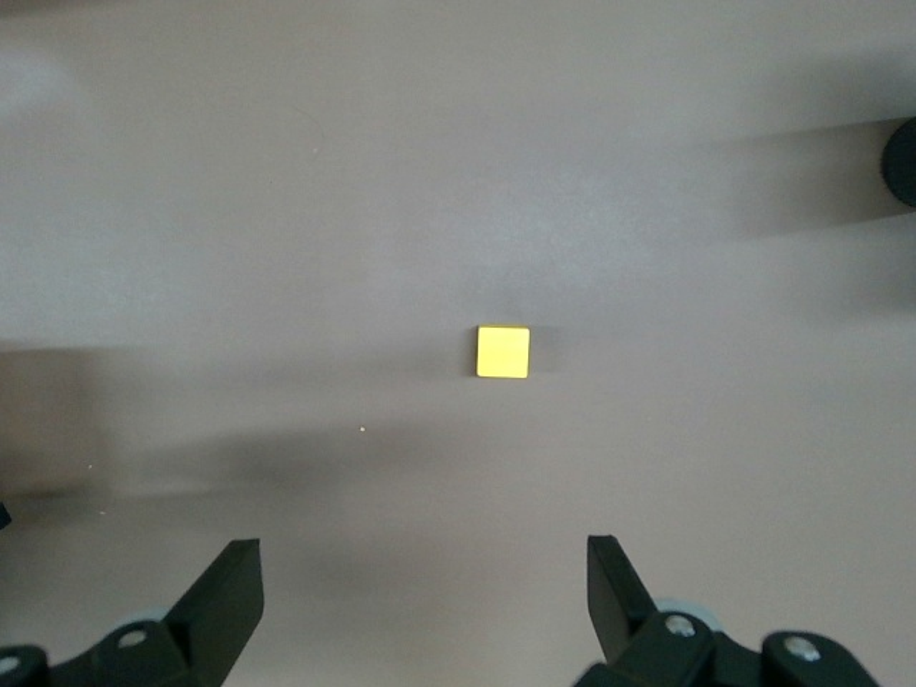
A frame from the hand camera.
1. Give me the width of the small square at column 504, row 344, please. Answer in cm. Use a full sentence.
The small square at column 504, row 344 has a width of 4.9cm.
